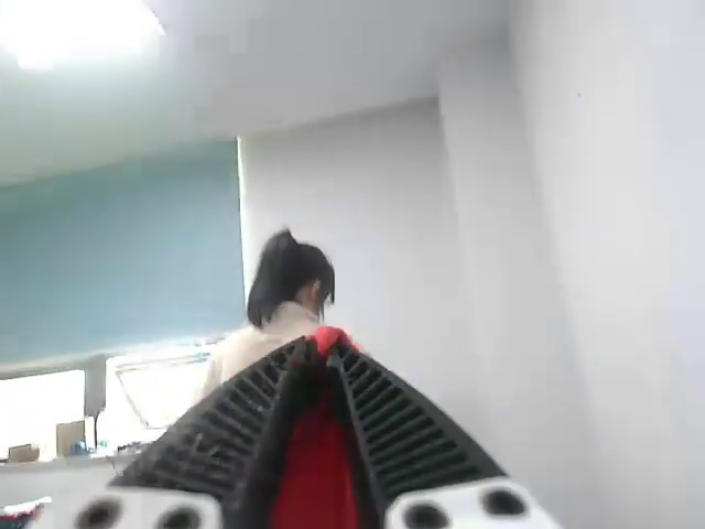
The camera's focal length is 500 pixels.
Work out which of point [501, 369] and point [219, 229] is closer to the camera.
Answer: point [501, 369]
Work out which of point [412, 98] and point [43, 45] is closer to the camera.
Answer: point [43, 45]
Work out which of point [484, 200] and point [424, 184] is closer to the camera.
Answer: point [484, 200]
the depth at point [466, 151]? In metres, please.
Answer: 2.03 m
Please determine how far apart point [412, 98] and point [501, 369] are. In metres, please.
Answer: 1.31 m
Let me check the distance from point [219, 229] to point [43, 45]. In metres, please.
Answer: 1.14 m
